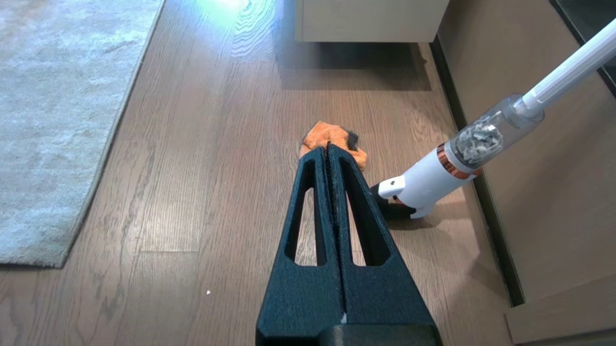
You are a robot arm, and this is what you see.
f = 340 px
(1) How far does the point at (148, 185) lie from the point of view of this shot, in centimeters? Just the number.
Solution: 81.0
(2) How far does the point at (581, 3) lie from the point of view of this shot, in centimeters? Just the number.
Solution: 57.5
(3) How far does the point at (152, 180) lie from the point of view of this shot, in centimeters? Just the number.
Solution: 82.0
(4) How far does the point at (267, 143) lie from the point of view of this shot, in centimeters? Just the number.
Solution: 89.3
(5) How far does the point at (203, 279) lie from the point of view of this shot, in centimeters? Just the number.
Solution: 69.9
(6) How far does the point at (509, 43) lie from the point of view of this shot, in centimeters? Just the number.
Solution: 70.3
